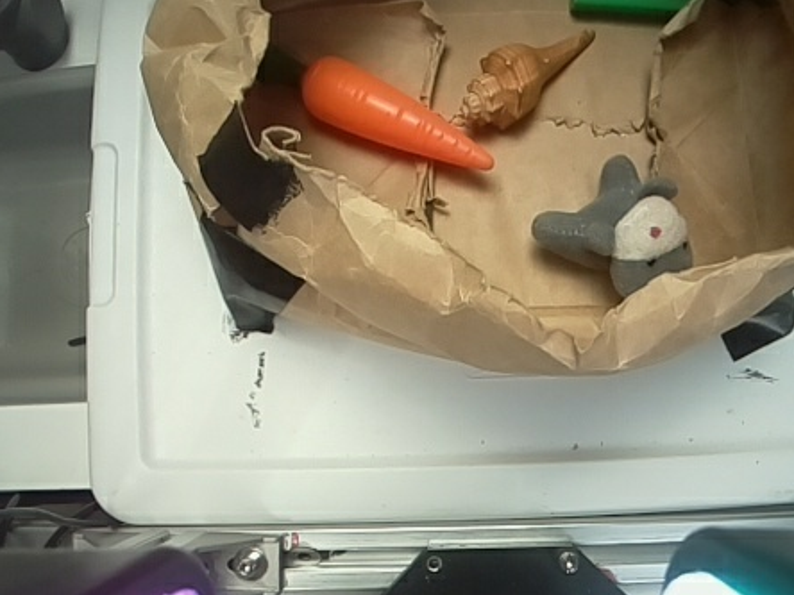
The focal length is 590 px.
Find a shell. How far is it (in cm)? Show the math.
Position in the image: (517, 75)
Opposite edges: (493, 51), (541, 91)
Apparent size = sqrt((541 - 493)**2 + (91 - 51)**2) = 62 px
True size ~ 2.8 cm
Distance from the camera = focal length * true size / apparent size = 590 * 2.8 / 62 = 26.6 cm
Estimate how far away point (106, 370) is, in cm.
28.4
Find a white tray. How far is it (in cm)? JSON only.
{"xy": [505, 424], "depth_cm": 27.6}
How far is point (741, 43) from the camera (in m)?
0.276
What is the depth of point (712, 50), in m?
0.278
